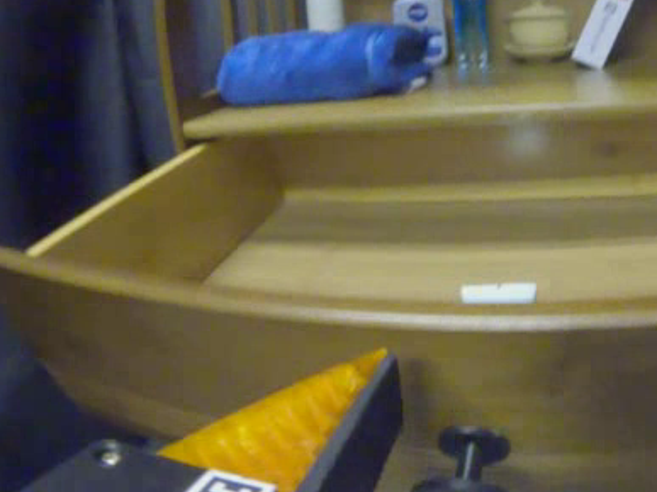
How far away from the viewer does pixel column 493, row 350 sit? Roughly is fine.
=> 15 cm
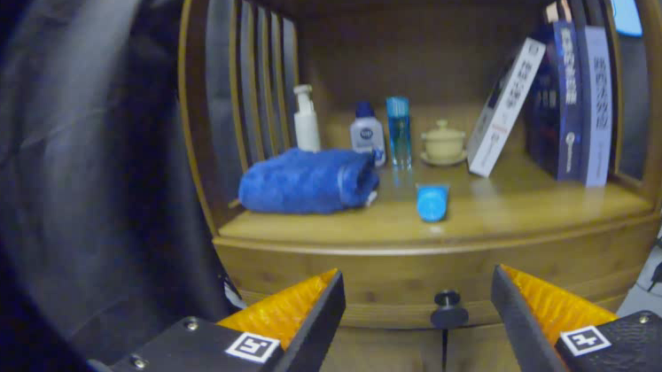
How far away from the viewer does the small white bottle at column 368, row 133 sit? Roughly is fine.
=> 52 cm
